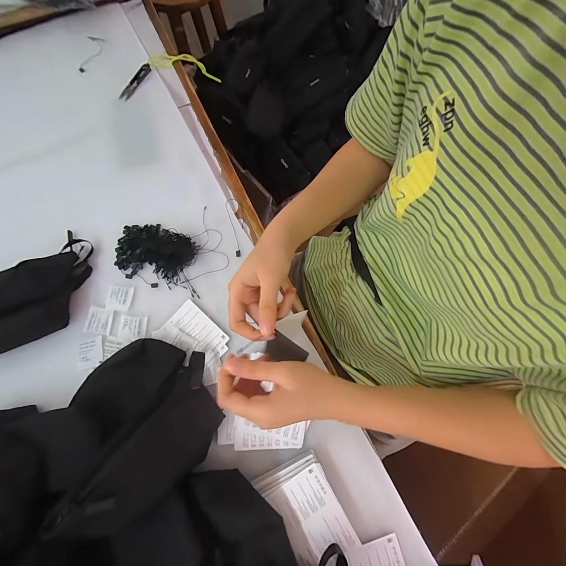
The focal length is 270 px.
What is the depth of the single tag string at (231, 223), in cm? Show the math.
Opposite edges: (229, 198), (237, 257)
Actual size ≈ 10.0 cm
Size in the image = √((237 - 229)² + (257 - 198)²) = 60 px
Depth = focal length × actual size / size in the image = 270 × 10.0 / 60 = 45.0 cm
